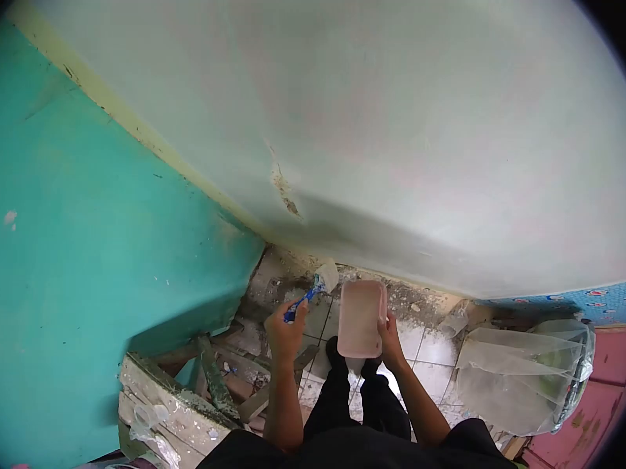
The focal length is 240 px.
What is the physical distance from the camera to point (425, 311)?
4.265 ft

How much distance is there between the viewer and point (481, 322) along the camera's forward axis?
122.4cm

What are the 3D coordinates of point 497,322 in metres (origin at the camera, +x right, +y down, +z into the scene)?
(1.240, 0.560, 1.163)

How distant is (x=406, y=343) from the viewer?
4.100ft

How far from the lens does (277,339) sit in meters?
0.425

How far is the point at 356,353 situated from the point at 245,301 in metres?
1.090

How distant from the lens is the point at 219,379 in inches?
25.37

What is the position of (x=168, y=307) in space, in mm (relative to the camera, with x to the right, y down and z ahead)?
(-551, 281, 775)

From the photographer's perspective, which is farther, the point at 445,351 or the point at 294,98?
the point at 445,351

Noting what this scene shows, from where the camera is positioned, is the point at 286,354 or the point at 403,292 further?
the point at 403,292

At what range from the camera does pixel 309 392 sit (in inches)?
48.18

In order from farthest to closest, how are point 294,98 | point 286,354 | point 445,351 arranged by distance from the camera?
point 445,351 > point 286,354 > point 294,98

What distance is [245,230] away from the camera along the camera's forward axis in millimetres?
1150

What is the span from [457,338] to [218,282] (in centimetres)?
145.1

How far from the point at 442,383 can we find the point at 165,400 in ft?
4.949

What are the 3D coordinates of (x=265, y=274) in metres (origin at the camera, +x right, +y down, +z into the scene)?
(-0.296, 0.248, 1.476)

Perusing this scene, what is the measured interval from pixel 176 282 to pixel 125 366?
0.378 meters

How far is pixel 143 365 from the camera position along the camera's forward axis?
50.7 cm

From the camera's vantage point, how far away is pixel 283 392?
39.7cm

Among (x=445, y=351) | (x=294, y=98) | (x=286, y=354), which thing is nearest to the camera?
(x=294, y=98)

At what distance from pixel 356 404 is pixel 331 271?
117.0 cm

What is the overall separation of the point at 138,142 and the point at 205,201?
376 mm
